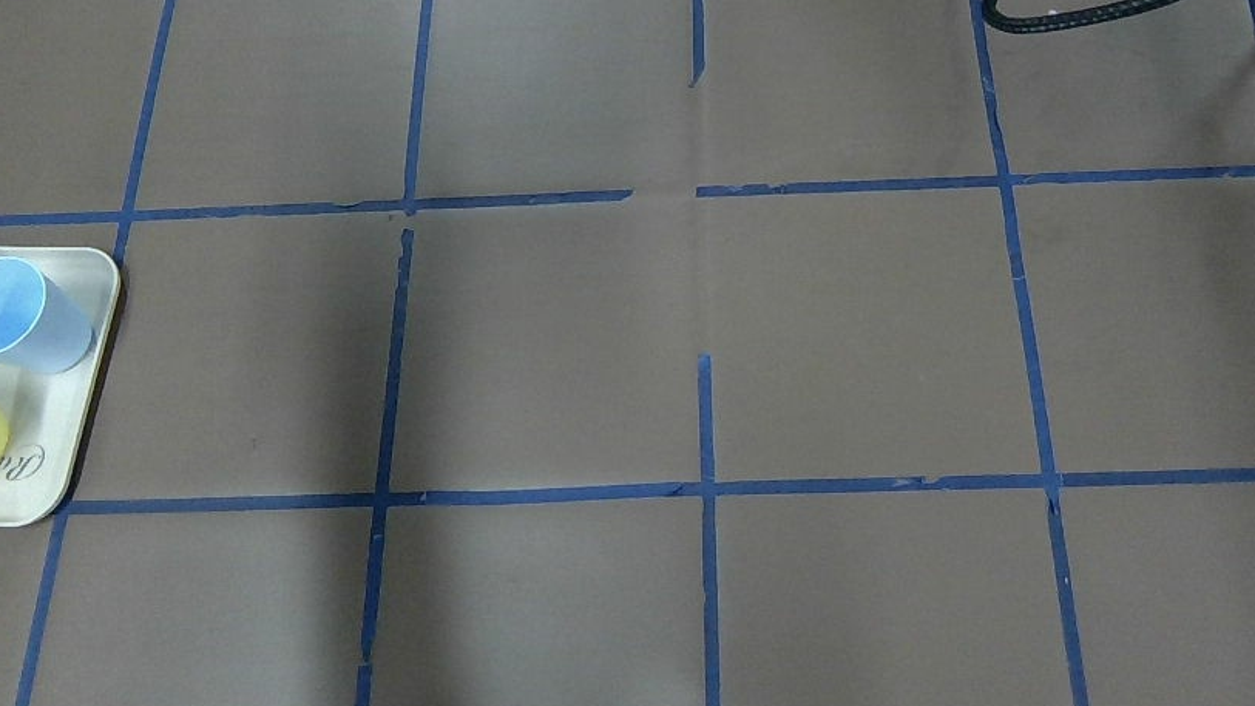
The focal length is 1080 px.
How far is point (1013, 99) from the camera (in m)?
0.902
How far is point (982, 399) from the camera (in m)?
0.800
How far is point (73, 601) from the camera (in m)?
0.775
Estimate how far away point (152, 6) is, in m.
0.991
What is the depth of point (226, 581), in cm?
77.5
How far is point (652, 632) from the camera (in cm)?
74.6
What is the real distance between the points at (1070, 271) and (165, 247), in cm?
72.9
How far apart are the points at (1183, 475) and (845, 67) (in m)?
0.412
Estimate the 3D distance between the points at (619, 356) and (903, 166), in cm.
27.9
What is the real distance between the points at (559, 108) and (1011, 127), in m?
0.380
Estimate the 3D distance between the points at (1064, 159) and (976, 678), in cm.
40.4
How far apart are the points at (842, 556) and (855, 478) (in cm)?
5.6
